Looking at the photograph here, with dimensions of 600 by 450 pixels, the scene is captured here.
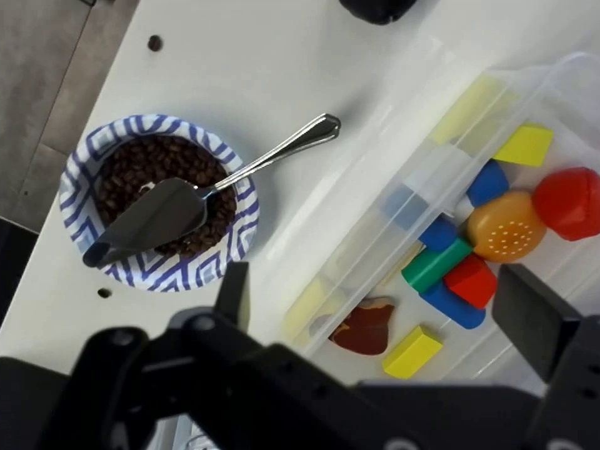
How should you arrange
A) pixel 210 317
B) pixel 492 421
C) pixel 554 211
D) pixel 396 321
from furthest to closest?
pixel 396 321, pixel 554 211, pixel 210 317, pixel 492 421

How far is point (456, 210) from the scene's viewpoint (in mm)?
414

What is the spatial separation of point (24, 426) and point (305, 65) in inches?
16.46

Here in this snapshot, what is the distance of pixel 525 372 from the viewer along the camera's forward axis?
1.677 feet

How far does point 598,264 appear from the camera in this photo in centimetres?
45.5

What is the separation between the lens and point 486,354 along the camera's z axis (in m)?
0.50

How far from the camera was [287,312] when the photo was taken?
45.7 cm

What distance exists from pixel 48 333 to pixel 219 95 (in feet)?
0.99

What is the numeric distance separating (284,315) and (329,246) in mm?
91

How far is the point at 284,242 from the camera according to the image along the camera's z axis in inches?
16.55

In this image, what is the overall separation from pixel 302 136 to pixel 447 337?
0.27 m

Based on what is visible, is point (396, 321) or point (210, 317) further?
point (396, 321)

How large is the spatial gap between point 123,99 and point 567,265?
1.405 ft

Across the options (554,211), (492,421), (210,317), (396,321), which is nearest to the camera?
(492,421)

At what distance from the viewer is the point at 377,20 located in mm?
311

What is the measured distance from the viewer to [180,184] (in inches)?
14.00

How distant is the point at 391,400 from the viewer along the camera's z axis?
91 millimetres

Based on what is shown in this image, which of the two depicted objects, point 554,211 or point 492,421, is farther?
point 554,211

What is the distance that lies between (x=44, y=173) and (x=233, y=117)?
121.9 cm

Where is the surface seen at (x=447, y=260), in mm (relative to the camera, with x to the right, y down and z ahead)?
(129, 32, 407)

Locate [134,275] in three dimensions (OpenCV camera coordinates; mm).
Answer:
(-141, 44, 387)

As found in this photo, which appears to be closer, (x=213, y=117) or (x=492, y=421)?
(x=492, y=421)

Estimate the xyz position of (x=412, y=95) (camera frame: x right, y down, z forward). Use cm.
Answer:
(8.9, -10.3, 36.8)
